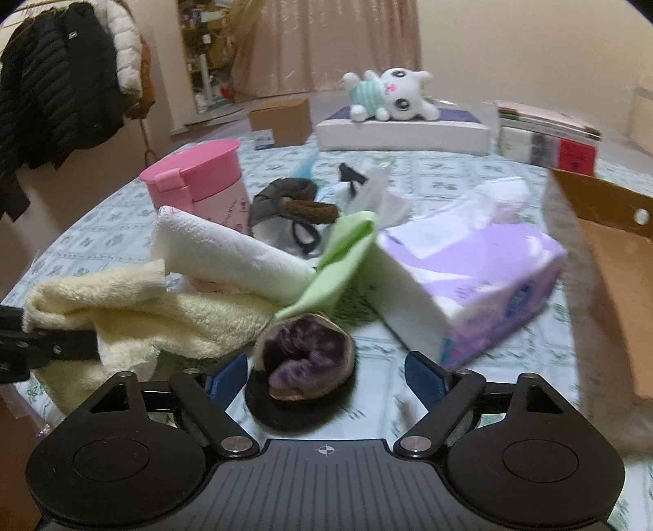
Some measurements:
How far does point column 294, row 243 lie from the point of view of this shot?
about 29.6 centimetres
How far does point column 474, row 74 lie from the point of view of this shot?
about 101.9 centimetres
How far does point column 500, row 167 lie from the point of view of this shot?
about 45.0 centimetres
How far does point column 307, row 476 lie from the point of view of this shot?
about 4.8 centimetres
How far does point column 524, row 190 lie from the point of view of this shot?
about 19.6 centimetres
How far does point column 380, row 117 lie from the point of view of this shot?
about 53.7 centimetres
